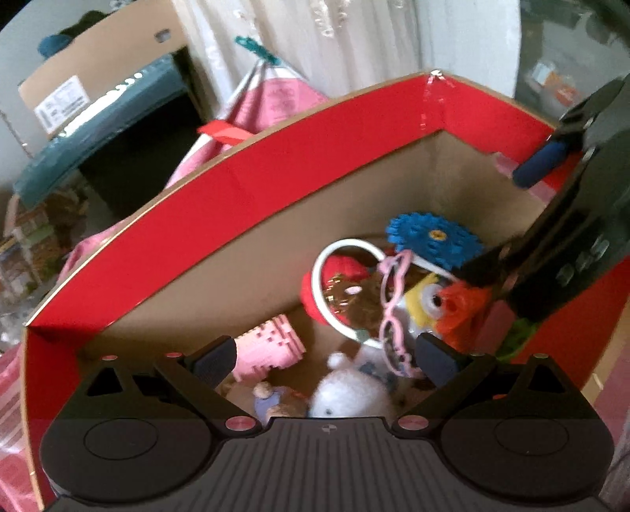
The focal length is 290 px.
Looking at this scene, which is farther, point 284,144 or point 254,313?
point 254,313

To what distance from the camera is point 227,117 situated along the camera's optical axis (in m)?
0.32

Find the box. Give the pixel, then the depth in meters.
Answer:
(252,173), 0.229 meters

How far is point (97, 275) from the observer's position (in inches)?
7.71

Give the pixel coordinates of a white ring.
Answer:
(347, 290)

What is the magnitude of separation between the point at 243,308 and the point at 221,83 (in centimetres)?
31.1

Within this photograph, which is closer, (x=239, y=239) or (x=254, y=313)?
(x=239, y=239)

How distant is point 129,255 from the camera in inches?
8.13

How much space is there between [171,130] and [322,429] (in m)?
0.53

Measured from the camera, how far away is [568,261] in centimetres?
7.2

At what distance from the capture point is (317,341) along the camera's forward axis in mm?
354

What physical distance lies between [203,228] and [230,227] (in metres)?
0.03

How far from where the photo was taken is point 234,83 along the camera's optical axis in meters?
0.34

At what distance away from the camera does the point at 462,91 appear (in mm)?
232

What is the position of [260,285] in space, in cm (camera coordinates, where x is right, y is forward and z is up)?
(-7.5, 32.0, -2.0)

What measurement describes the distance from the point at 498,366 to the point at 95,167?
0.61m

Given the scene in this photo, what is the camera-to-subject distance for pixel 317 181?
26.7 cm

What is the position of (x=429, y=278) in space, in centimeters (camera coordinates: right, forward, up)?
(10.6, 29.5, -1.2)

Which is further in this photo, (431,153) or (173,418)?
(431,153)
